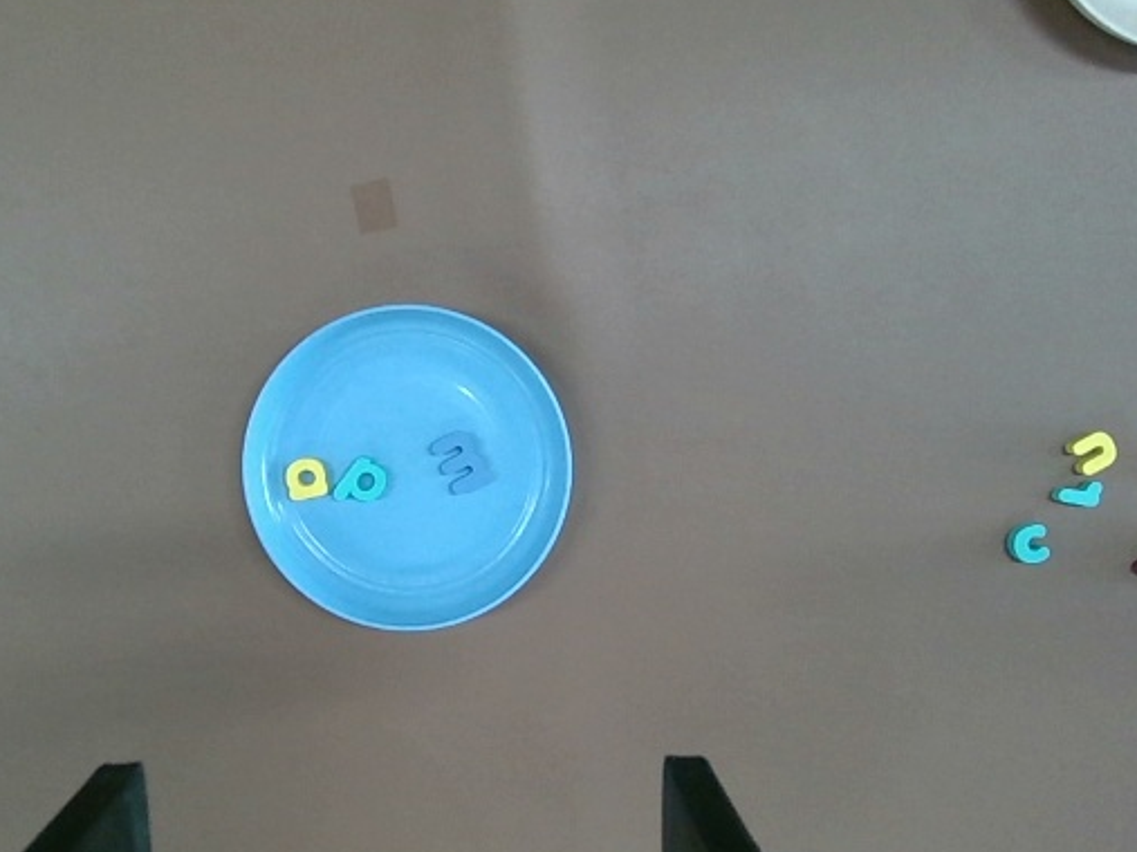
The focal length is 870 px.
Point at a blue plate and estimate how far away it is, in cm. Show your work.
Pixel: (424, 514)
Edge pixels: (243, 467), (570, 467)
Size in the image = 570 - 243 = 327 px
True size ≈ 19.7 cm
Depth = focal length × true size / size in the image = 870 × 19.7 / 327 = 52.4 cm
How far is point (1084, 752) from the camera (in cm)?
56.6
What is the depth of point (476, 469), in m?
0.541
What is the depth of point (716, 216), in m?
0.529
